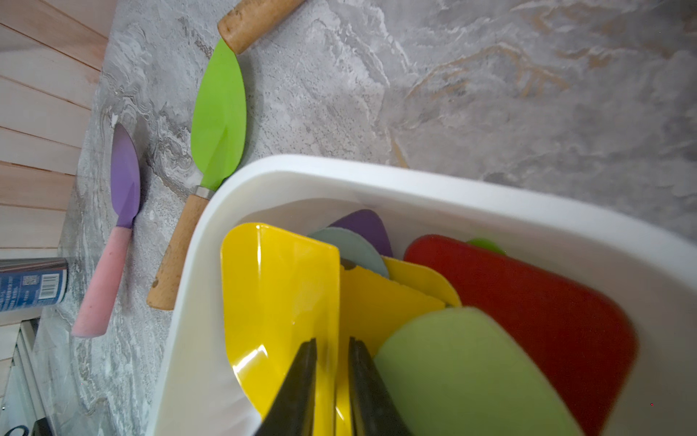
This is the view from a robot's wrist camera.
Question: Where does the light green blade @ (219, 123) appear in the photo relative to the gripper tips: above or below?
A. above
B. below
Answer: A.

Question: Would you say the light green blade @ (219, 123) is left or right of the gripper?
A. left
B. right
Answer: A.

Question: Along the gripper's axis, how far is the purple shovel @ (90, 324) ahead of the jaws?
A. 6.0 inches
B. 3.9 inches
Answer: B.

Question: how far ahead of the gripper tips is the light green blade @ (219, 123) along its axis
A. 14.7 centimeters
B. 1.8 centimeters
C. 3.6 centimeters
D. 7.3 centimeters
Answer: A.

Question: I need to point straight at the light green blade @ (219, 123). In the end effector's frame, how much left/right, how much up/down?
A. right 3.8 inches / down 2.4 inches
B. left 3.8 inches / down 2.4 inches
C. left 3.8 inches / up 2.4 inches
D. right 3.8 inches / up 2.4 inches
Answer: C.

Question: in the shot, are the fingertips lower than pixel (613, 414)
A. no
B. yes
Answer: A.

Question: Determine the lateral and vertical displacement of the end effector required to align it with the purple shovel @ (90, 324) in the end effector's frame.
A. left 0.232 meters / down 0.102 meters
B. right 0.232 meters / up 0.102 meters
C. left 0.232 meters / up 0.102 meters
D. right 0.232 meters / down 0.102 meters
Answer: A.

